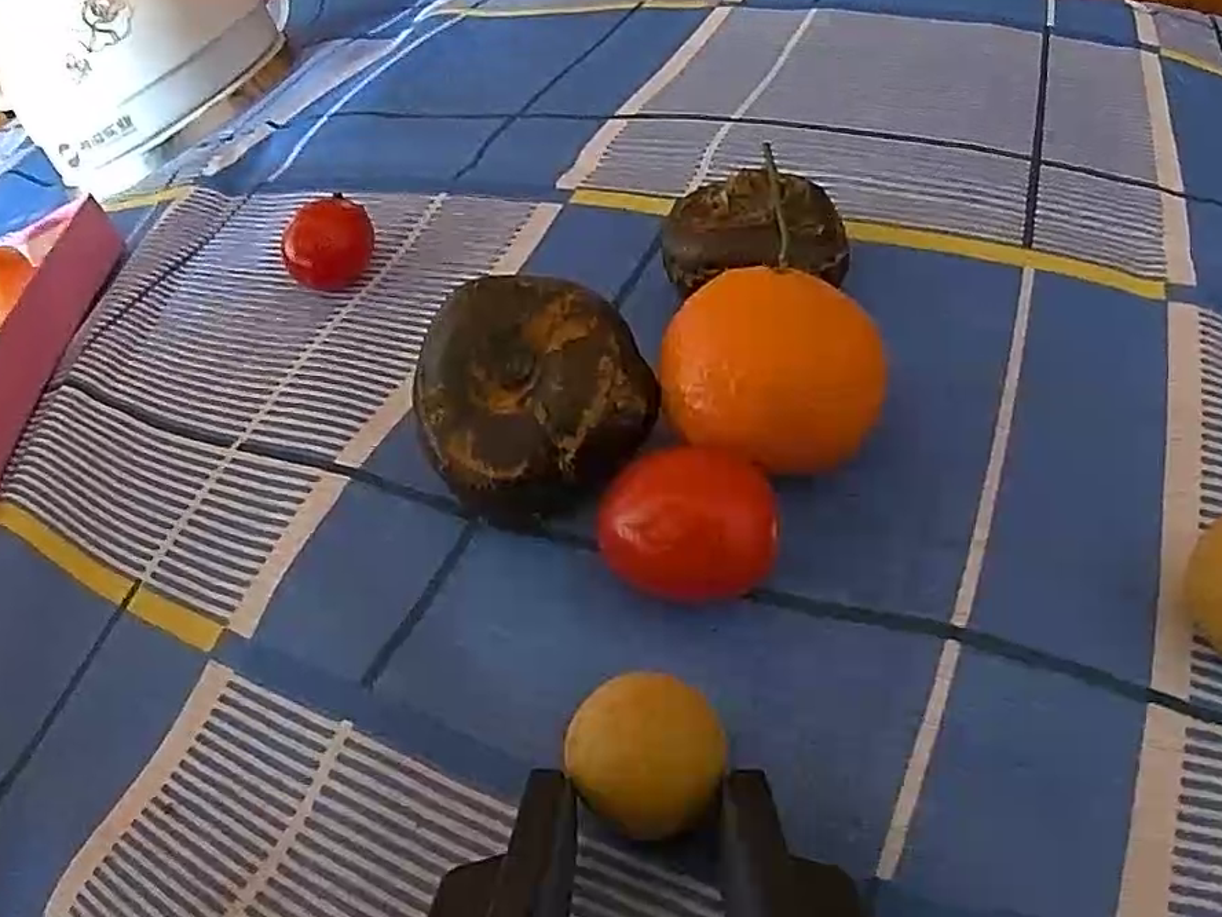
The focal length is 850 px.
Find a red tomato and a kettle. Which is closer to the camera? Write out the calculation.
Red tomato: at (685, 522), depth ≈ 13.8 cm
Kettle: at (117, 21), depth ≈ 27.8 cm
Compare the depths: 13.8 < 27.8
Answer: red tomato
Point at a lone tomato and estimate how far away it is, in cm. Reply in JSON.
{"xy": [329, 241], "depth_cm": 21.6}
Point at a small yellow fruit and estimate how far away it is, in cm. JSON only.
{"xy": [644, 749], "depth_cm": 11.4}
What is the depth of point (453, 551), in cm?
16.6
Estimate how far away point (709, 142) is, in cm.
23.5
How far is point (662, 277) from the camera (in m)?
0.20
